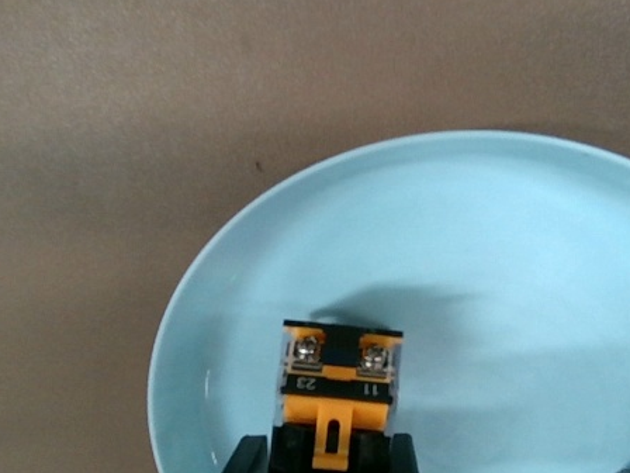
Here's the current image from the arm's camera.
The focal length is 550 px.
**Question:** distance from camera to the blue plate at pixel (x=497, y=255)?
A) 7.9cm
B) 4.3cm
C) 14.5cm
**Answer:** C

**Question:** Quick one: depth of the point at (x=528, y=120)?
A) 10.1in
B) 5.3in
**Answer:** B

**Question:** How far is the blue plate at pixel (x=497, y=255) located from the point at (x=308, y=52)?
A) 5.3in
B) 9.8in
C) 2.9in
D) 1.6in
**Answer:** C

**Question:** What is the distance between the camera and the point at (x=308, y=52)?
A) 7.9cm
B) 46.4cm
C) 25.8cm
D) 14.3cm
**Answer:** D

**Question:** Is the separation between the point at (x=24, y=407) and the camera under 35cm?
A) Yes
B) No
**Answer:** A

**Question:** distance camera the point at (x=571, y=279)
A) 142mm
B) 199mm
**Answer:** A

